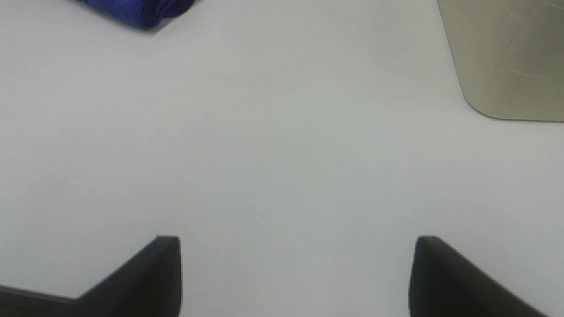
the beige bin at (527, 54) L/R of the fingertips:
right
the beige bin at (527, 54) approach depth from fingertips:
229 mm
